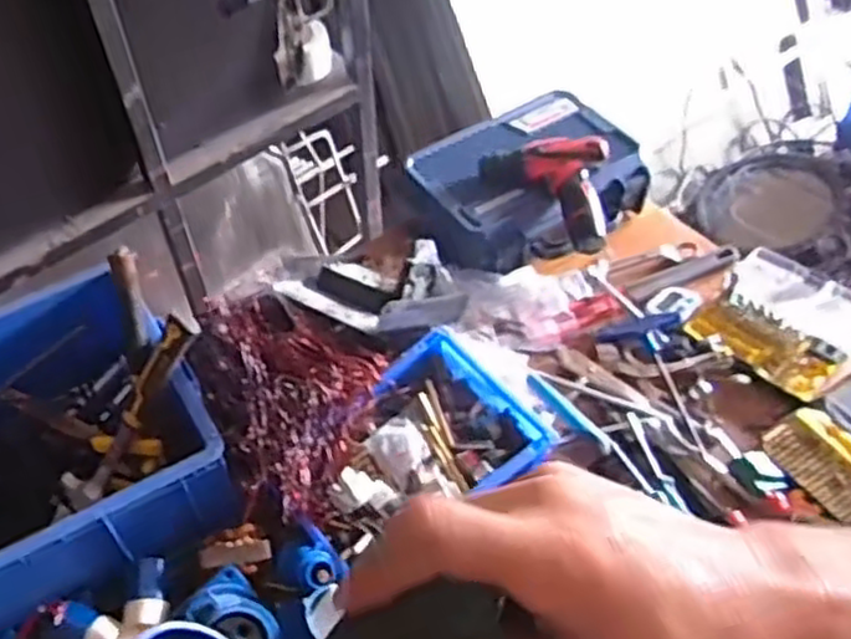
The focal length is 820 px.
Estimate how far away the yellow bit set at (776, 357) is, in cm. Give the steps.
Opposite edges: (702, 307), (830, 384)
Actual size ≈ 20.9 cm
Apparent size = √((830 - 702)² + (384 - 307)²) = 149 px
Distance from the camera = focal length · actual size / apparent size = 820 · 20.9 / 149 = 115.0 cm
